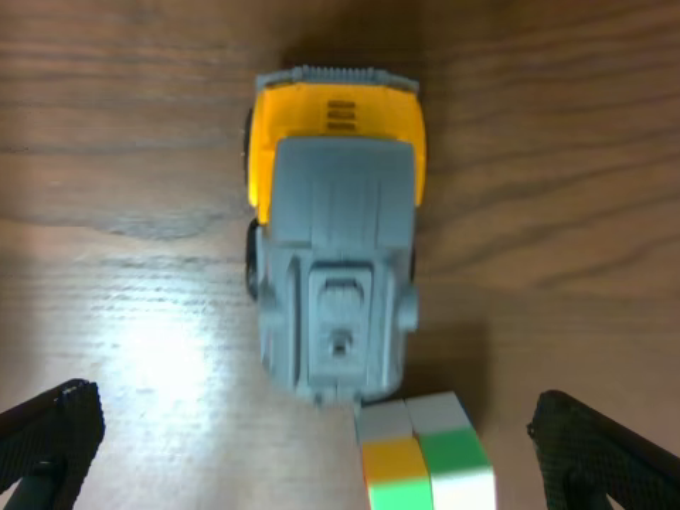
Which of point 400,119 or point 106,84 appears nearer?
point 400,119

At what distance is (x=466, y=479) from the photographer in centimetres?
17.8

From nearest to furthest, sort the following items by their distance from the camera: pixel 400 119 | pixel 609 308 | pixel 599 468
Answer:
pixel 599 468
pixel 400 119
pixel 609 308

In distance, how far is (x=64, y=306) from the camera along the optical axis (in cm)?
19.9

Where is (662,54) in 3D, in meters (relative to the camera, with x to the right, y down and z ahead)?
(0.125, -0.078, 0.184)

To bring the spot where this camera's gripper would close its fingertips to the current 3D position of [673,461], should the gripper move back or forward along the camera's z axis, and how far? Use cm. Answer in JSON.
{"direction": "back", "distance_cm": 2.7}

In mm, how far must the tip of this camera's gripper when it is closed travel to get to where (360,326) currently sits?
44

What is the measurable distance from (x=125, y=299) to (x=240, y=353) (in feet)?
0.187

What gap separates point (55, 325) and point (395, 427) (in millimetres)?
160

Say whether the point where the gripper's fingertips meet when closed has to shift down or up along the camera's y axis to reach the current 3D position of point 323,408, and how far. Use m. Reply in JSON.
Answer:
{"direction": "down", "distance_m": 0.040}

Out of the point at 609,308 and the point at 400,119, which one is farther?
the point at 609,308

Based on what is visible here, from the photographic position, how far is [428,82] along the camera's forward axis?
7.12 inches

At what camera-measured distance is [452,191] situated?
0.195m

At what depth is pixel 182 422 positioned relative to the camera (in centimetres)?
22.2

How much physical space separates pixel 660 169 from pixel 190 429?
242 millimetres

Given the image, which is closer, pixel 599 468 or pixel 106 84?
pixel 599 468

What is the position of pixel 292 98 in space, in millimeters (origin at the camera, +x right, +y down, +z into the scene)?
(-15, -49, 143)

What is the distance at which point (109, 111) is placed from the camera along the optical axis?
175 mm

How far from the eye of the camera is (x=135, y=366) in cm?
21.0

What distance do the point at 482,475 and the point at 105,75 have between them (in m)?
0.210

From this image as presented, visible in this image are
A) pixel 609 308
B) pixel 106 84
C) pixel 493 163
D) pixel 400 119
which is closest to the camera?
pixel 400 119

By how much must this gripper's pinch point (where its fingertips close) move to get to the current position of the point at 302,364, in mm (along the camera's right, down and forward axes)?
(-6, -1, 45)

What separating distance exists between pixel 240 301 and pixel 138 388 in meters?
0.068

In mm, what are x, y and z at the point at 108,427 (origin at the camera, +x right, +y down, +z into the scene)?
(-114, 85, 220)

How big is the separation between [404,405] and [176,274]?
4.80 inches

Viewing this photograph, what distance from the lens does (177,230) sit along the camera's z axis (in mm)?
192

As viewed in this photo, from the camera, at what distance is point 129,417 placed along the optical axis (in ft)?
0.718
